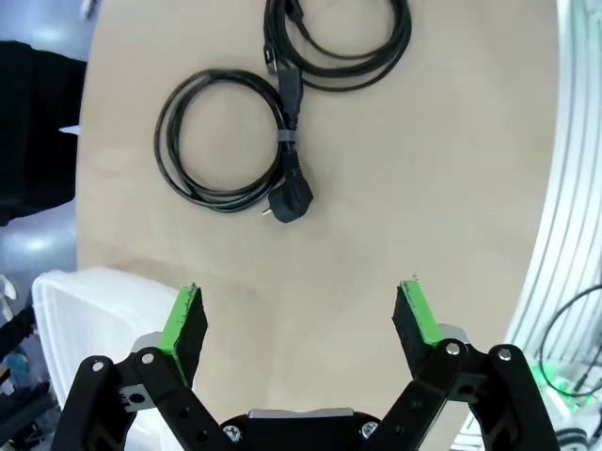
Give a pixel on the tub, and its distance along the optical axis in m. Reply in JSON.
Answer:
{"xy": [66, 301], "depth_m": 0.389}

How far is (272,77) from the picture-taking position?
33.3 centimetres

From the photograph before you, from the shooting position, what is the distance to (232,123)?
35.3 centimetres

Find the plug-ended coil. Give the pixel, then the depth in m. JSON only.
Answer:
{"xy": [221, 142], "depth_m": 0.360}

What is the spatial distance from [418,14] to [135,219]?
1.349 ft

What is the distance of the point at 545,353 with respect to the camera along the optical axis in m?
0.447

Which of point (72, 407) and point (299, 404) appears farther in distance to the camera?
point (299, 404)

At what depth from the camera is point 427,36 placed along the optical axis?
28.7 cm

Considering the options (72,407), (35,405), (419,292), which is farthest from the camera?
(35,405)

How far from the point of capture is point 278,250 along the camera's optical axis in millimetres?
369

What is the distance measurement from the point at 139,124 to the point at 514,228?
0.449m

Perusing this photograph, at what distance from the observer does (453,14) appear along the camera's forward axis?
0.901 ft

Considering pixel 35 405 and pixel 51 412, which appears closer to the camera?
pixel 35 405

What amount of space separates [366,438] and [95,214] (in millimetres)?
476

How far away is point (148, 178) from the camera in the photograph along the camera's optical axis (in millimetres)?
392

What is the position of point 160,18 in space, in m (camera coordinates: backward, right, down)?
(-0.347, -0.178, -0.269)

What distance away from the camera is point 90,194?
16.60 inches

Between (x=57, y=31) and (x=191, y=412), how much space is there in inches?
91.22

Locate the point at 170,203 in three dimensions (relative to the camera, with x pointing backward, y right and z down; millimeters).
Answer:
(-391, -157, -33)
